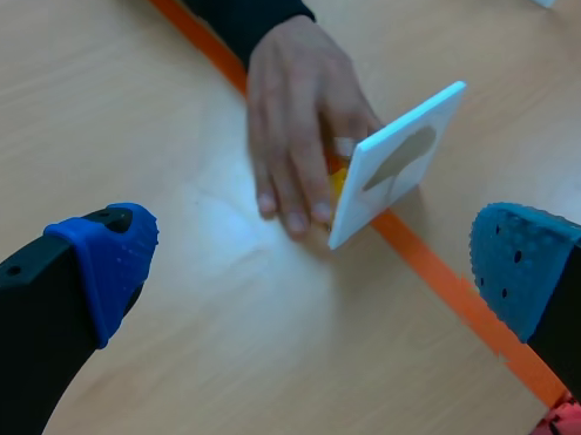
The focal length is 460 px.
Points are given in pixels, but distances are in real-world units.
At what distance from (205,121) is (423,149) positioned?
165 mm

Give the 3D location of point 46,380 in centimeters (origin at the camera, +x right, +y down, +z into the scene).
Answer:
(-4.5, 3.0, 8.4)

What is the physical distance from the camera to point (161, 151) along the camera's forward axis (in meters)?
0.341

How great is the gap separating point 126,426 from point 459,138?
12.05 inches

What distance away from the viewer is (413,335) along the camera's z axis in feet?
0.945

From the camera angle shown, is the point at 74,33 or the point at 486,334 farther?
the point at 74,33

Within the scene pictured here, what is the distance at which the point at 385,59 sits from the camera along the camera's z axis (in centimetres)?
40.1

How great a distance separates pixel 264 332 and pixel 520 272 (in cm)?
20.3

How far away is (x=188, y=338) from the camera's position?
279 millimetres

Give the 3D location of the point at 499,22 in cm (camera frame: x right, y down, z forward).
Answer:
(19.9, -18.6, 43.6)

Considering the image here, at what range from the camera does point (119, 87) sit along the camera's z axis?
36.8cm

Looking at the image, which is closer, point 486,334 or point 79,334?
point 79,334

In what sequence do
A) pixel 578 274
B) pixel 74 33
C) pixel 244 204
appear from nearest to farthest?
pixel 578 274, pixel 244 204, pixel 74 33

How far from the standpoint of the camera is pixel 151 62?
0.382 metres

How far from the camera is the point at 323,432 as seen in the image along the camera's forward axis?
26.0 cm

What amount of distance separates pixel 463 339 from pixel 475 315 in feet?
0.060

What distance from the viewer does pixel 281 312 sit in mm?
290

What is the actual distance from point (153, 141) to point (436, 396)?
0.259 meters

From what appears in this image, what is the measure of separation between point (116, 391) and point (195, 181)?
146 mm

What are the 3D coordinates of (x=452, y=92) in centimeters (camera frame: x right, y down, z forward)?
(9.3, -7.2, 26.4)

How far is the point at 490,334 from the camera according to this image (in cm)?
29.1

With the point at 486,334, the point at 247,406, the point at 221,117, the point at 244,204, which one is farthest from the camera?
the point at 221,117

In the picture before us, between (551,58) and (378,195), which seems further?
(551,58)
